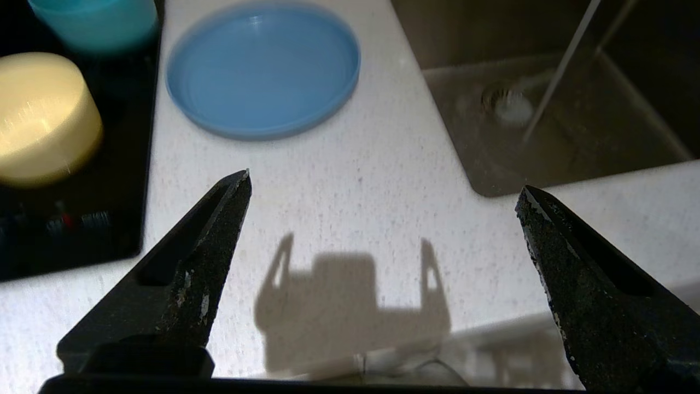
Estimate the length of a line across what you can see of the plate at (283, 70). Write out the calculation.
Real size: about 19.6 cm
Endpoints: (167, 70), (359, 70)
Apparent size = 359 - 167 = 192 px
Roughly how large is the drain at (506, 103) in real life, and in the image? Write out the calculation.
Real size: about 10.4 cm
Endpoints: (486, 87), (527, 121)
Apparent size = sqrt((527 - 486)^2 + (121 - 87)^2) = 53 px
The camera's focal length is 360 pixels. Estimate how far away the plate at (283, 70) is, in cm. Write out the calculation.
Distance from the camera = focal length * real size / apparent size = 360 * 19.6 / 192 = 36.8 cm
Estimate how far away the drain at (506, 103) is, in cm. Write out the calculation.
Distance from the camera = focal length * real size / apparent size = 360 * 10.4 / 53 = 70.6 cm
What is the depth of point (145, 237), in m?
0.300
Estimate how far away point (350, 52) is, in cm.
38.5
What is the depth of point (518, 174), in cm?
61.5
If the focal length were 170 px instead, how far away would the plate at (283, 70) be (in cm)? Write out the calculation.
Distance from the camera = focal length * real size / apparent size = 170 * 19.6 / 192 = 17.4 cm
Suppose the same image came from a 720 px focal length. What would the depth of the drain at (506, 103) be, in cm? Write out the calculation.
Distance from the camera = focal length * real size / apparent size = 720 * 10.4 / 53 = 141.3 cm
